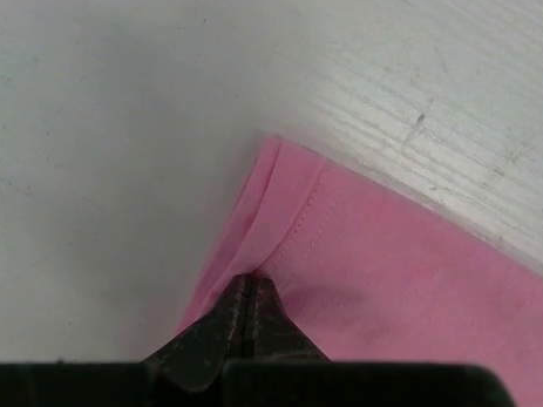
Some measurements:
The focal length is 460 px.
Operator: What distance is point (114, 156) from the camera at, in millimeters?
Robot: I'd say 146 millimeters.
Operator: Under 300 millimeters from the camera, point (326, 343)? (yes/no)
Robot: Yes
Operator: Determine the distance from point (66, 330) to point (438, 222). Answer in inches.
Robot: That's roughly 5.2 inches.
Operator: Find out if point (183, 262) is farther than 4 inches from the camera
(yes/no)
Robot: Yes
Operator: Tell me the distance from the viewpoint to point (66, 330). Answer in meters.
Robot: Its depth is about 0.159 meters.
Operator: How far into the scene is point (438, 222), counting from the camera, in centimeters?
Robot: Roughly 14.7 centimeters.
